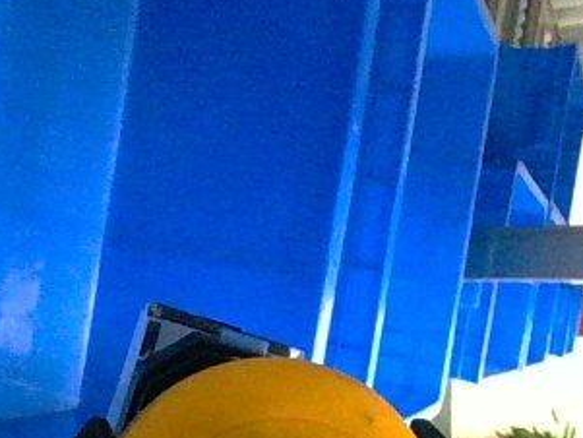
Say the depth of the spot at x=167, y=431. Give it in cm. A rough figure will do. Tell me briefly. -> I'd estimate 8 cm.
For this image, is the tall blue wall at x=43, y=90 less than 30 cm away from the camera? Answer yes or no. -> No.
What's the depth of the spot at x=126, y=204 in this frame in cm? A rough figure will do. Tell me briefly. -> 50 cm, roughly.
Find the real distance, not the image one, between the spot at x=167, y=431 and the tall blue wall at x=43, y=90. Give it in cm. A rough figure will do. Tell me briefly. -> That's roughly 40 cm.
what depth is the spot at x=119, y=249 at
Give it in cm. A rough figure will do. Tell me briefly. -> About 50 cm from the camera.
Let me know the depth of the spot at x=117, y=165. Give it in cm. A rough figure will do. Tell me briefly. -> 51 cm or so.
